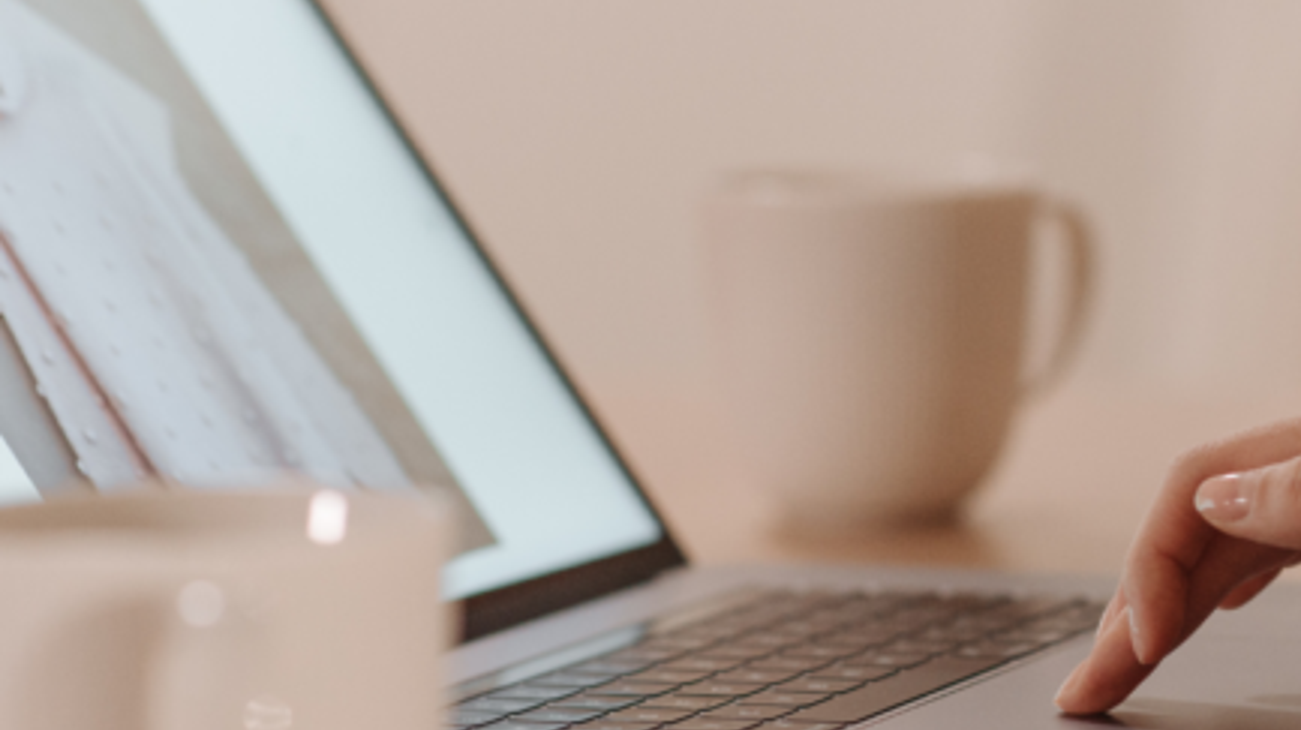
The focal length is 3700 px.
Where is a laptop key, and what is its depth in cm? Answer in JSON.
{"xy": [902, 689], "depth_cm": 88.6}
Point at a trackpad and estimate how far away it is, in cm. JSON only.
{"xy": [1128, 725], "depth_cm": 84.4}
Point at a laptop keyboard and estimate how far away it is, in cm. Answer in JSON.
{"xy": [746, 680], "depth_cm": 90.3}
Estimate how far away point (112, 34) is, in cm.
100.8
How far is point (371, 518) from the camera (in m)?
0.654
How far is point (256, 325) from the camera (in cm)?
99.0
